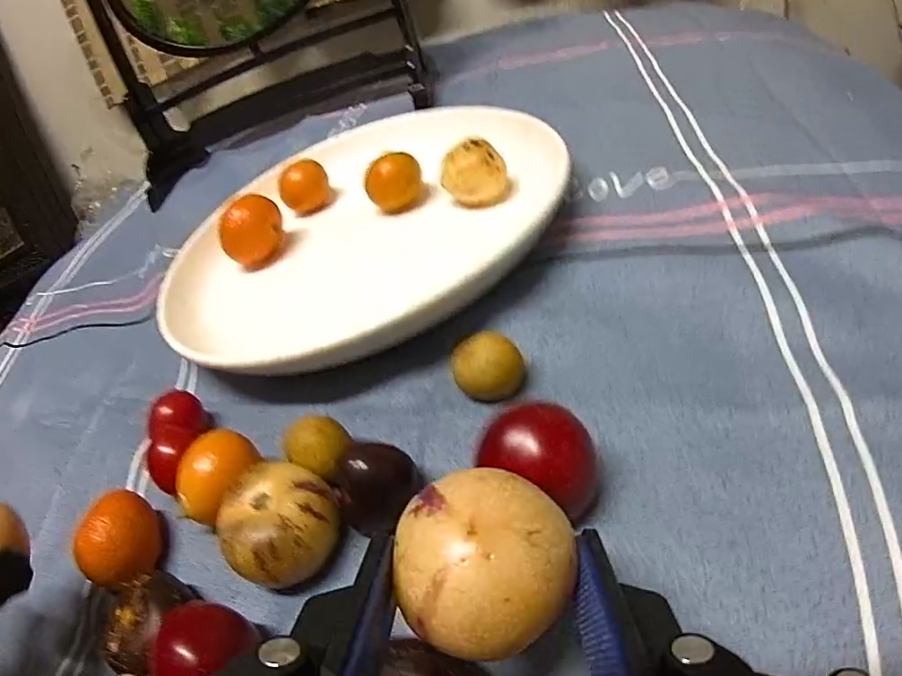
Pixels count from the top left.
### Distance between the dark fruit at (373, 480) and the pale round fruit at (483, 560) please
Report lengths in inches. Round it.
3 inches

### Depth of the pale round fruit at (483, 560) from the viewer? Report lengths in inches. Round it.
4 inches

